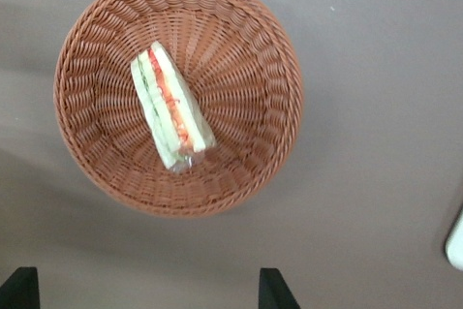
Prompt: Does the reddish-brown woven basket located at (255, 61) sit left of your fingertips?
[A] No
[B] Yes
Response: A

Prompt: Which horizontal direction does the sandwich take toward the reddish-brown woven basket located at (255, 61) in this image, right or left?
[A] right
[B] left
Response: A

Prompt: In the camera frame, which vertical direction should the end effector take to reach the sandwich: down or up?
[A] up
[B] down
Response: A

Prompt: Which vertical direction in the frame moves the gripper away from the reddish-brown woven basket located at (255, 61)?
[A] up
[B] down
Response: B

